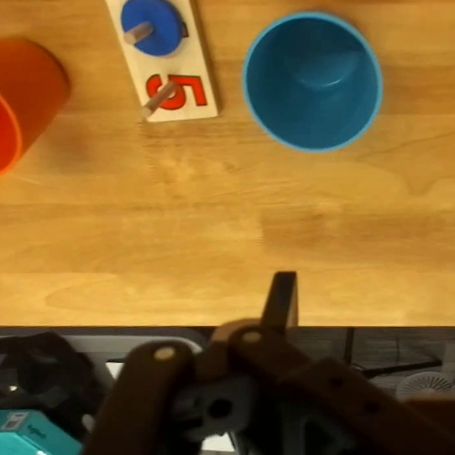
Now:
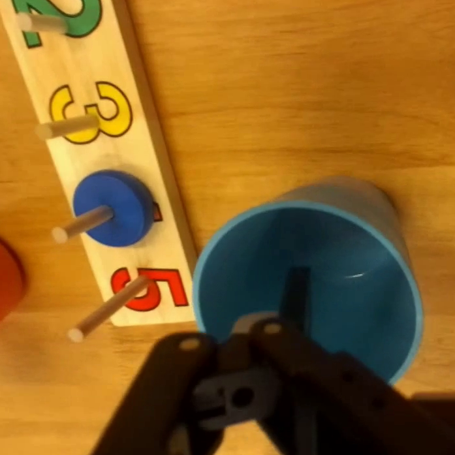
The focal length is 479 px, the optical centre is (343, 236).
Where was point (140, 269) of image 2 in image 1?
[170, 75]
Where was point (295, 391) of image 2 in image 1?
on the gripper
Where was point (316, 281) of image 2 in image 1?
[300, 88]
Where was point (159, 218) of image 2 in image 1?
[186, 34]
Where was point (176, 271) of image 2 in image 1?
[198, 78]
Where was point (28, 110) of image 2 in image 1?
out of view
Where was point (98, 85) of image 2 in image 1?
out of view
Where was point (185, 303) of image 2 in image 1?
[205, 103]
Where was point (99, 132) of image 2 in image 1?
out of view
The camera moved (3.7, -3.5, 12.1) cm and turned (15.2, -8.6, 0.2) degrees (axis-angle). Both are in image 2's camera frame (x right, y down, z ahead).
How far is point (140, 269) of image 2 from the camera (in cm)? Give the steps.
In image 1: (170, 75)
Lens distortion: small
Corrected for the turn = (170, 75) rotated by (-15.2, 8.6, -0.2) degrees = (254, 212)
Shift in x = 254 - 140 = 114 px
Pixels from centre = 254 - 343 = -89 px
Depth = (focal length * move right - pixels from centre * move ahead) / shift = (479 * 3.7 - (-89) * 12.1) / 114 = (1772.3 - (-1076.9)) / 114 = 2849.2 / 114 = 25.0 cm
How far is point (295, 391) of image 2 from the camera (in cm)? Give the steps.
In image 1: it moves with the camera, so can't triangulate
Depth ≈ 9.6 cm
